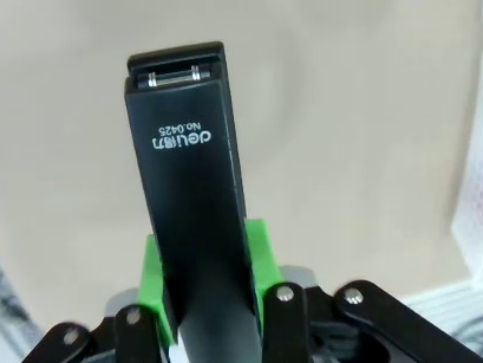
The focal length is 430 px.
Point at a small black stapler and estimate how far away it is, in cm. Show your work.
Pixel: (185, 183)
Endpoints: (151, 218), (244, 204)
Size in the image = sqrt((244 - 151)^2 + (218 - 204)^2) = 94 px
True size ≈ 2.6 cm
Distance = focal length * true size / size in the image = 430 * 2.6 / 94 = 11.9 cm
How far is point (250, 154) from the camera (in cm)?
32.1
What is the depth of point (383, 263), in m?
0.390
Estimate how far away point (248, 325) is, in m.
0.129
